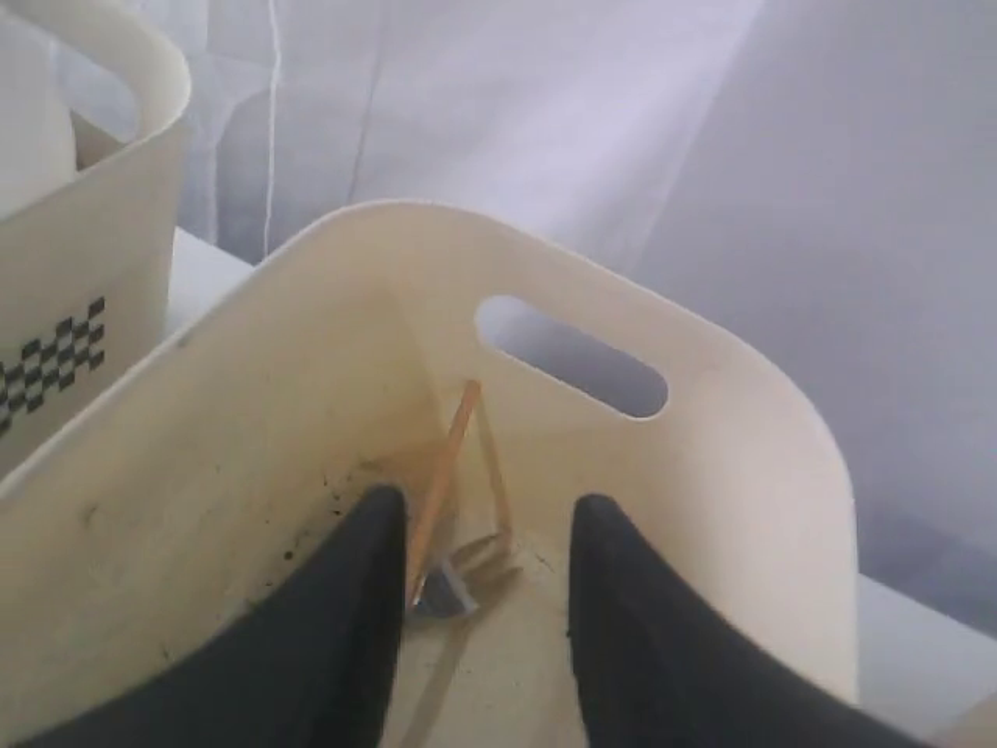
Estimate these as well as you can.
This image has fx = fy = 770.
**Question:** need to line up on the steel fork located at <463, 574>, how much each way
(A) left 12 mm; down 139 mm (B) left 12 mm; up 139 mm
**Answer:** (A)

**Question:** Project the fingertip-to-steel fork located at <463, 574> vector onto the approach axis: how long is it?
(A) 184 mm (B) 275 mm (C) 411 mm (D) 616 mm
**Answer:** (A)

